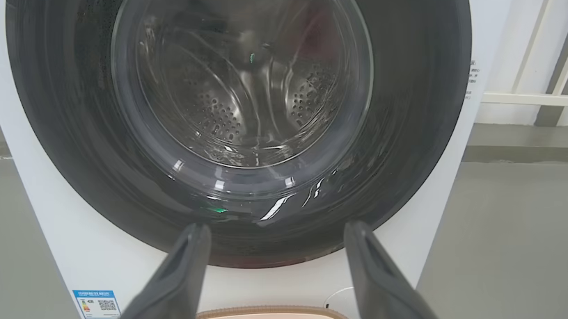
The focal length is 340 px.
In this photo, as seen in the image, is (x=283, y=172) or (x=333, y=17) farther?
(x=283, y=172)

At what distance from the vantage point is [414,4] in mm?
327

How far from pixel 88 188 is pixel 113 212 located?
0.133 ft

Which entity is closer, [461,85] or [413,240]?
[461,85]

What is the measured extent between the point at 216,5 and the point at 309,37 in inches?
4.19

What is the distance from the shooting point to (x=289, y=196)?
455 millimetres

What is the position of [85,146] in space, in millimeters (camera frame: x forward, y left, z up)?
(373, 220, 14)

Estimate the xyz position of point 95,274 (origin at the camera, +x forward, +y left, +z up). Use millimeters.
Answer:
(500, 286, -175)

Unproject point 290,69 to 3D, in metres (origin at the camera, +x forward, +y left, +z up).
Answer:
(0.419, -0.008, 0.107)

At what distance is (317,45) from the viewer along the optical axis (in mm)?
396

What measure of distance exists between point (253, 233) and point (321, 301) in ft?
0.691

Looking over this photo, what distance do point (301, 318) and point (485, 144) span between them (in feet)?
3.551

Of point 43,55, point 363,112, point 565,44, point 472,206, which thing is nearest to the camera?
point 43,55

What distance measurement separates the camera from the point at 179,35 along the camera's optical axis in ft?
1.285

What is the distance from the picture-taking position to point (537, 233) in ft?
2.866

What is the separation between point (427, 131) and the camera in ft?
1.259

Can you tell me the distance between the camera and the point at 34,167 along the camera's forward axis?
16.14 inches

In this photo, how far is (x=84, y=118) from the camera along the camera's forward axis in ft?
1.199

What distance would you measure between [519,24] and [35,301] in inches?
65.25

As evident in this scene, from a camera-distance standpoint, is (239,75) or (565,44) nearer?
(239,75)

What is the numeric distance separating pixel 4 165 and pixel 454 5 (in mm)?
1393

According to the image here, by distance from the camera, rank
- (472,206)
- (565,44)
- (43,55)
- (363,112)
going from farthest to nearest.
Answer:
(565,44) > (472,206) > (363,112) > (43,55)

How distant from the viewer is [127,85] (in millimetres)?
394
